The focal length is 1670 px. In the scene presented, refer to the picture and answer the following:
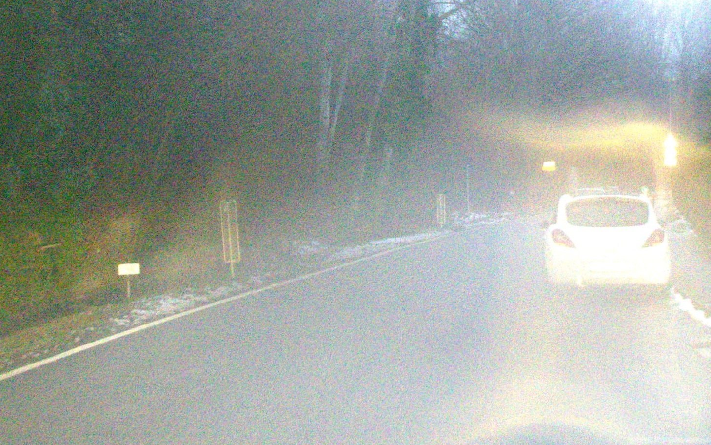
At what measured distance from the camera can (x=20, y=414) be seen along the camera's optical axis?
1123cm

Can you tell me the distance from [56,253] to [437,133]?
36404 mm

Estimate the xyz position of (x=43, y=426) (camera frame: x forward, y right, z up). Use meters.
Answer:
(10.70, -1.99, -1.29)

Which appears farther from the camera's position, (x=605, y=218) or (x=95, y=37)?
(x=95, y=37)

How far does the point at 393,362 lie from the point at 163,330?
4.23 meters

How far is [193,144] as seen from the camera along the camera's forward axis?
3875cm

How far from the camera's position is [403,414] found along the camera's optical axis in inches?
442

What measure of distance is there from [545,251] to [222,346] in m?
7.28

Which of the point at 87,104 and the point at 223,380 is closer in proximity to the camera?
the point at 223,380

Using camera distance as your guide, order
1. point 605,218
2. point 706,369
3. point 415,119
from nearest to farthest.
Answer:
point 706,369
point 605,218
point 415,119

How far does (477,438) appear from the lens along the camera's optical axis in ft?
33.7

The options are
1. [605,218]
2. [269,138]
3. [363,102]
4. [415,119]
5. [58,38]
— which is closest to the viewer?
[58,38]

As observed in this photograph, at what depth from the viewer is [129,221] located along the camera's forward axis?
89.7 feet

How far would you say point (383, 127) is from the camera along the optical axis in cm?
5581

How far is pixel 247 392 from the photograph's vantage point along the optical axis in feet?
41.5

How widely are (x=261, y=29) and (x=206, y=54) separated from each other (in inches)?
97.4

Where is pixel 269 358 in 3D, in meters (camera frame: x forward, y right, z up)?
(15.12, -0.78, -1.22)

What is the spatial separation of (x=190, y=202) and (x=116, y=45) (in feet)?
20.2

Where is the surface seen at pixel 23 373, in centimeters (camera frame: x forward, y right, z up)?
(1387, -274, -124)

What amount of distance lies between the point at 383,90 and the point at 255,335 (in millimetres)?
38650

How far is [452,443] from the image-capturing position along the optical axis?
10.0 metres

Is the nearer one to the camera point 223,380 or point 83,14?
point 223,380

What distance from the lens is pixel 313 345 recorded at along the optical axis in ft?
53.2
